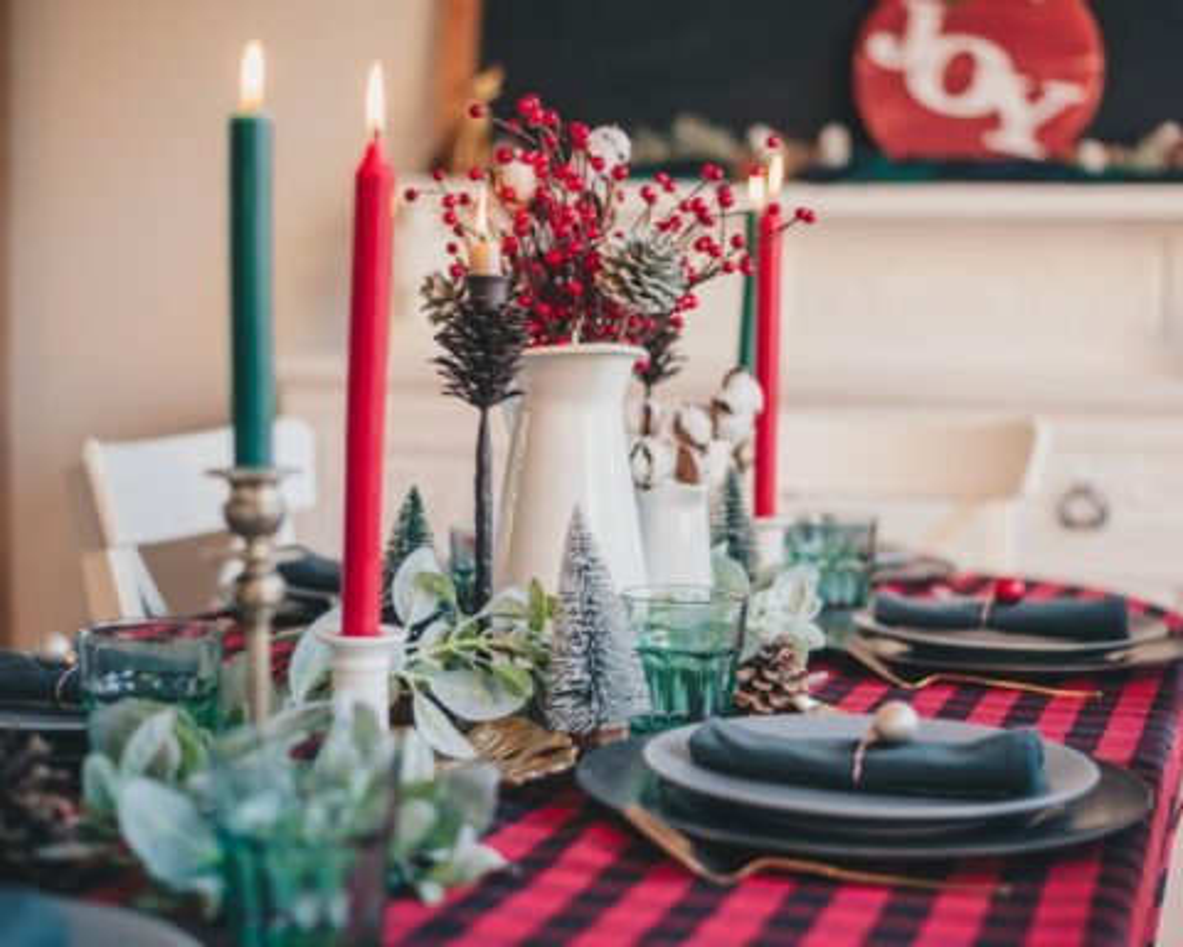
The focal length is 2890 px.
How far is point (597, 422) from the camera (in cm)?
197.8
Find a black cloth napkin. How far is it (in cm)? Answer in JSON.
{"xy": [878, 763], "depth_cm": 162.8}
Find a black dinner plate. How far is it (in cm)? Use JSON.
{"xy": [789, 839], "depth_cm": 158.3}
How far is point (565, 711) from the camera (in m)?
1.797
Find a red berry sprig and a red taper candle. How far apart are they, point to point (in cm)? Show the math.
Red berry sprig: at (590, 228), depth ~ 196.0 cm
Red taper candle: at (365, 376), depth ~ 161.1 cm
Gap across the image ~ 16.8 cm
Depth gap = 196.0 - 161.1 = 34.9 cm
Straight-line distance = sqrt(gap across the image**2 + depth gap**2) = sqrt(16.8**2 + 34.9**2) = 38.7 cm
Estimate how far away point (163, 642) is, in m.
1.667
